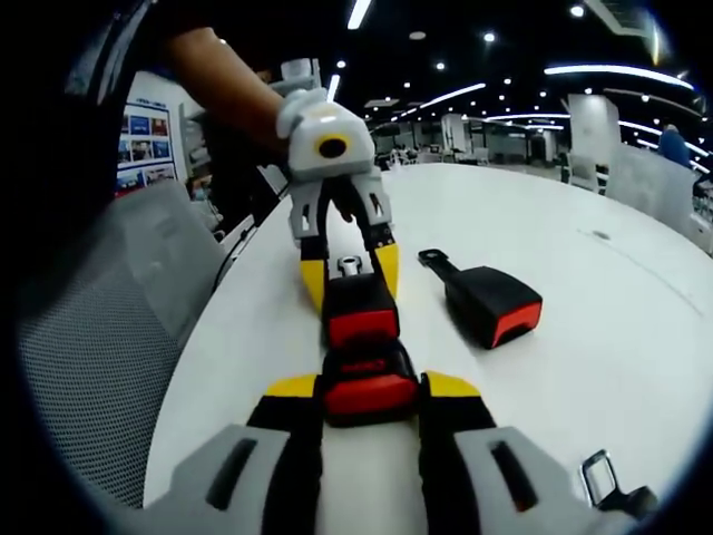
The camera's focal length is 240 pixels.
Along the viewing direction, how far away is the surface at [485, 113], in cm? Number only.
456.4

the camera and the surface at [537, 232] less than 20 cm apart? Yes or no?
No.

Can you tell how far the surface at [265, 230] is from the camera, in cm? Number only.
48.9

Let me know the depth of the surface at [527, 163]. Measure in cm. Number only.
438.9

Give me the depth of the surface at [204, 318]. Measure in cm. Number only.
21.4

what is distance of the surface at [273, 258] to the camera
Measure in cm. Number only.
33.3

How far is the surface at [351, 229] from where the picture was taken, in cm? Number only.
39.2

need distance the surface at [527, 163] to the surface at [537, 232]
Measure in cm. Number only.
621.4

